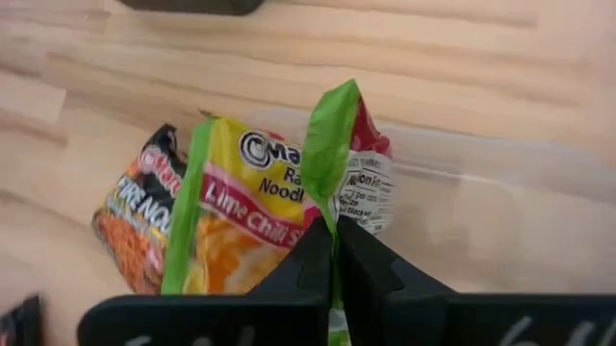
**Question:** distance camera pixel 228,262
I need it in millimeters.
**Answer:** 156

**Question:** please estimate depth for pixel 278,206
I need it in millimeters.
**Answer:** 166

**Question:** Which of these is closer to the viewer: pixel 528,113 or pixel 110,185?
**Answer:** pixel 528,113

**Question:** How distant is pixel 110,185 from pixel 59,20 (millimeters)?
**Answer:** 227

**Question:** Are the camera and pixel 59,20 separated by more than 600mm?
**Answer:** no

**Question:** What's the camera's distance to pixel 169,242 (millimeters)?
**Answer:** 162

